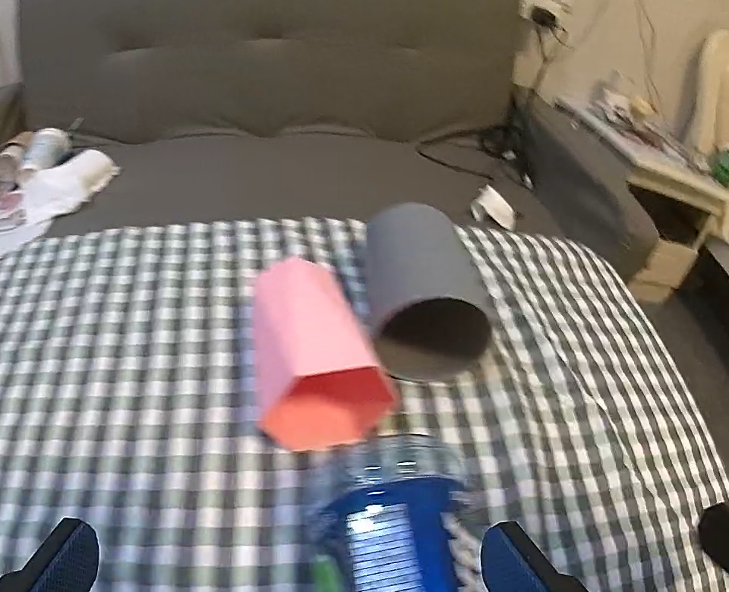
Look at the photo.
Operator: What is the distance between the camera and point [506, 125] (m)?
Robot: approximately 1.095 meters
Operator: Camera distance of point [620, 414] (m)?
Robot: approximately 0.293 meters
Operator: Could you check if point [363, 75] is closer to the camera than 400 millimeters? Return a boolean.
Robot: false
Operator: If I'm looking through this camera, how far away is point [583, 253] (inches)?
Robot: approximately 17.3 inches
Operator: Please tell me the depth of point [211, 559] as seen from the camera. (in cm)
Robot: approximately 18.0 centimeters
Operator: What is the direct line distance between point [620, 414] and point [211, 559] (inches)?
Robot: approximately 11.1 inches
